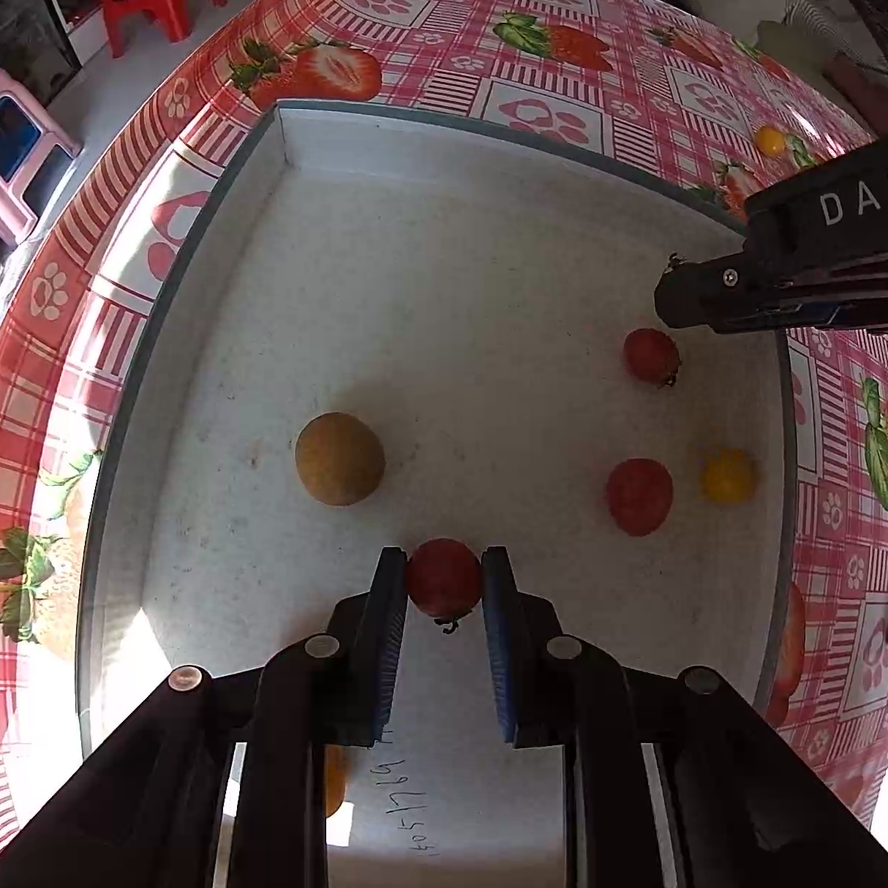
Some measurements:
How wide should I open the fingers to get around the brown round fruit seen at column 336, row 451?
about 0.023 m
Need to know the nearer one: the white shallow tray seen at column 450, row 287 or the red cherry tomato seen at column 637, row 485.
the red cherry tomato
